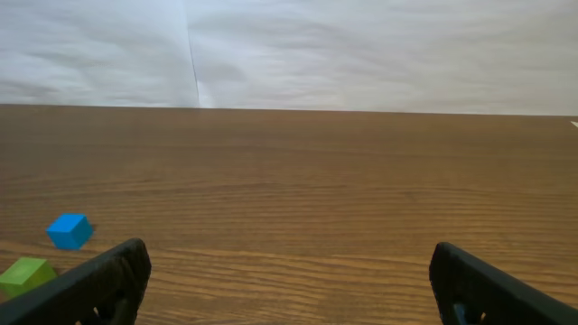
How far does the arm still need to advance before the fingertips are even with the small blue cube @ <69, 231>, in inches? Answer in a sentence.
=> The forward distance from the fingertips along the gripper's pointing direction to the small blue cube @ <69, 231> is 6.3 in.
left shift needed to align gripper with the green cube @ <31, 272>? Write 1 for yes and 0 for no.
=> 1
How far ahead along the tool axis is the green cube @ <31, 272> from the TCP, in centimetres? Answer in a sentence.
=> Projected onto the approach axis, the distance from the fingertips to the green cube @ <31, 272> comes to 10.7 cm.
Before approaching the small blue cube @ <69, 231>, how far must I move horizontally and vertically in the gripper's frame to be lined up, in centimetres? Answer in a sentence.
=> Move the gripper 23.1 cm to the left and 13.1 cm down.
